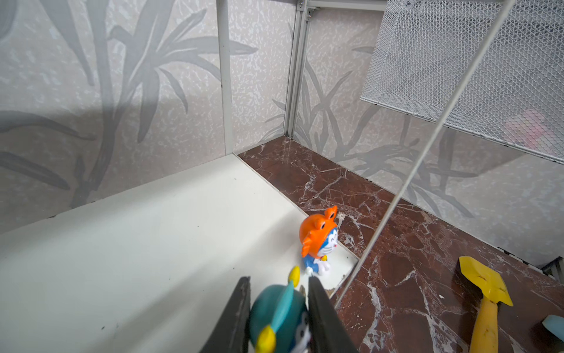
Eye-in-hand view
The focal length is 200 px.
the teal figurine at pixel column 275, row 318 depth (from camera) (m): 0.074
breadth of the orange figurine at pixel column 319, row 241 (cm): 2.5
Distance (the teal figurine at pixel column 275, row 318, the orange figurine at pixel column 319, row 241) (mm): 67
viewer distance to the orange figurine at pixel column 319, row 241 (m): 0.134
